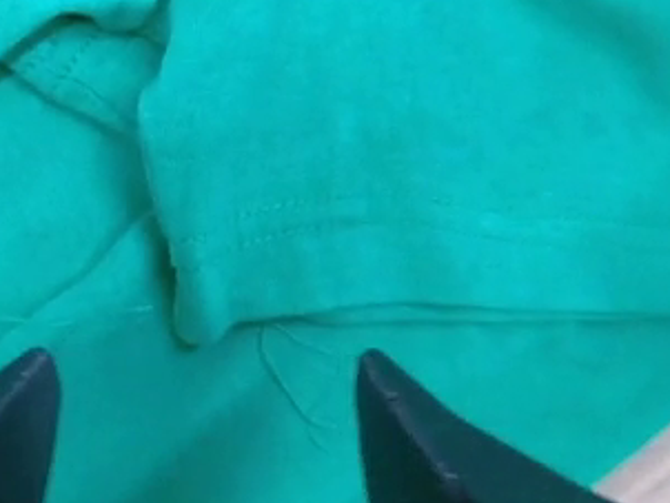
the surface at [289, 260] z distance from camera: 19.0 centimetres
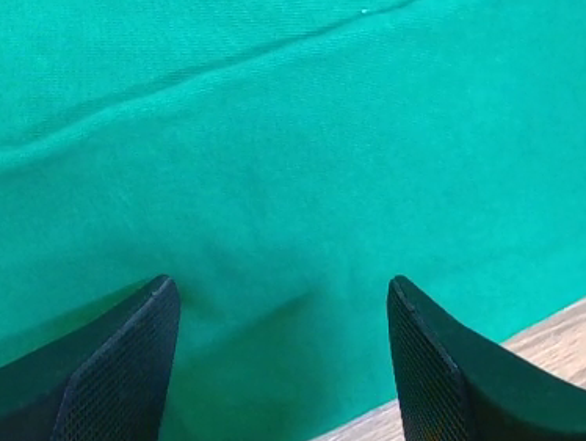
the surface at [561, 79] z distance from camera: 20.7 centimetres
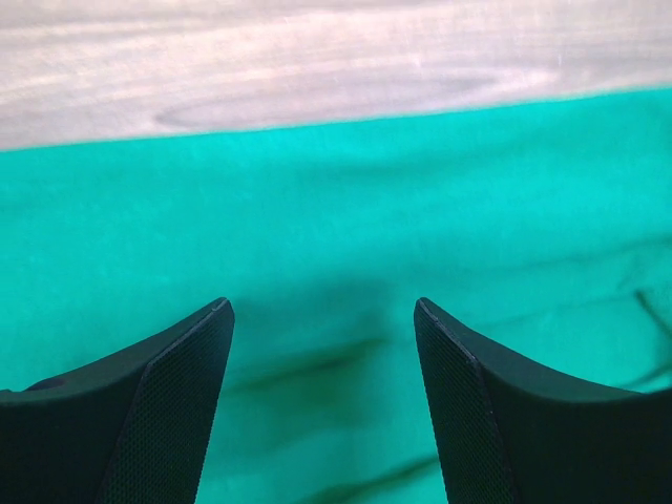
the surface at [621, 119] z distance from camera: 19.7 centimetres
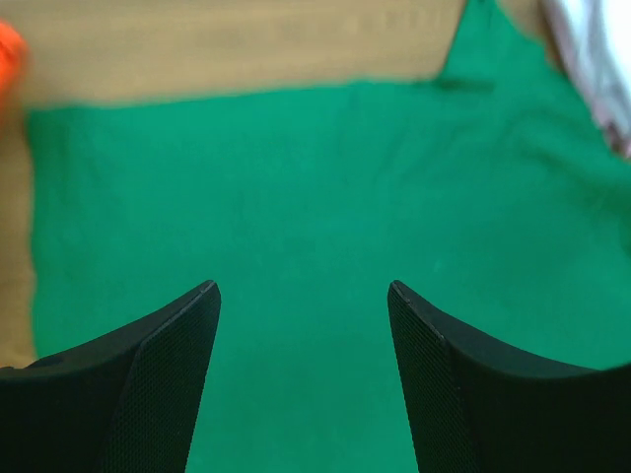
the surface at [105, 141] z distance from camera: 31.5 centimetres
